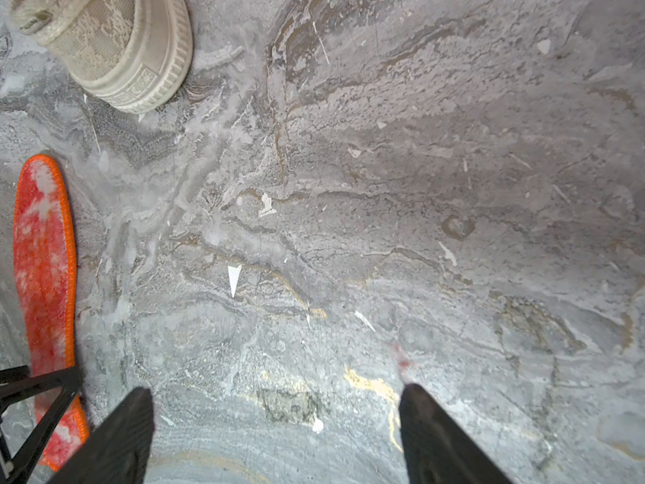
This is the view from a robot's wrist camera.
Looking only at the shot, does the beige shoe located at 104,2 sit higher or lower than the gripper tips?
In the shot, the beige shoe located at 104,2 appears higher than the gripper tips.

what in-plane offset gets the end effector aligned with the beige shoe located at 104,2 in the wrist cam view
0.096 metres to the left and 0.099 metres up, then it's aligned.

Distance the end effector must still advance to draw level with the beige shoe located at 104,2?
I'd say 0.150 metres.

